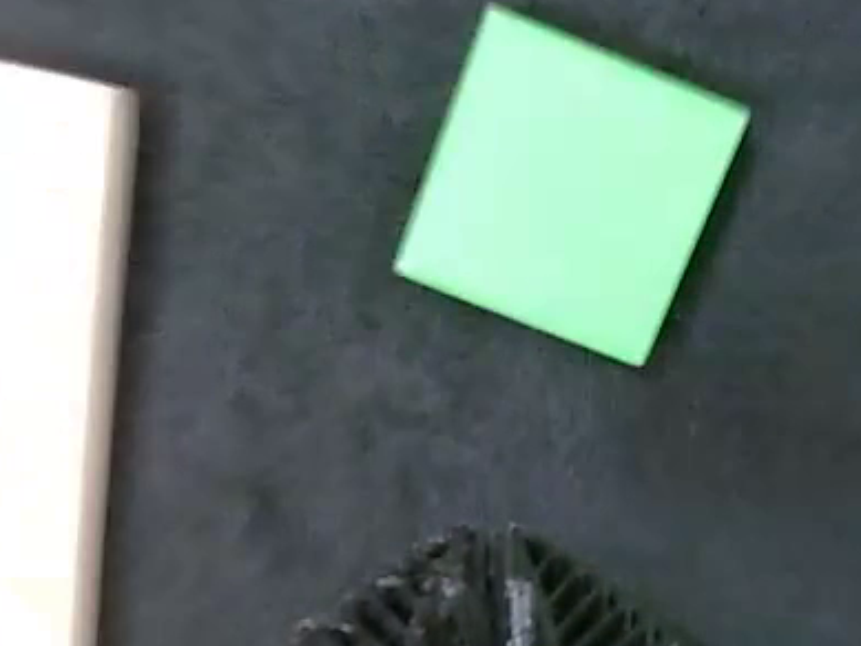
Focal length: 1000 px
Is the breadth of the green square smaller than 8.7 cm?
Answer:
Yep.
i need the depth for the green square
Answer:
Roughly 13.2 cm.
